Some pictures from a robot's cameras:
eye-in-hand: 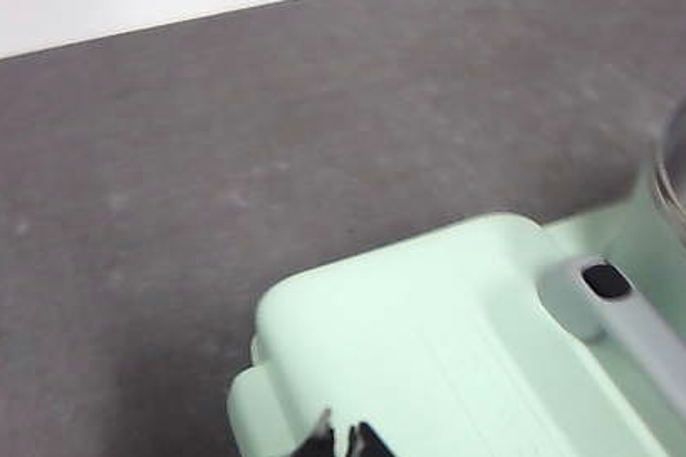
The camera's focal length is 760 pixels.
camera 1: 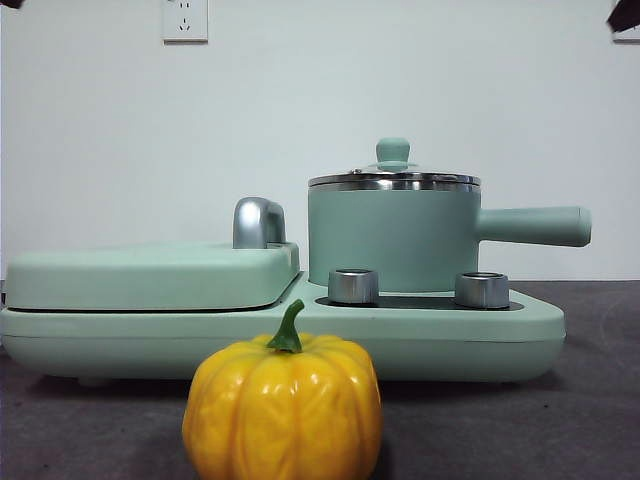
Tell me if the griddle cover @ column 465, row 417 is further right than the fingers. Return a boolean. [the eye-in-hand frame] true
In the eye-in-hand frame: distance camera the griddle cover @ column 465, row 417 33.3cm
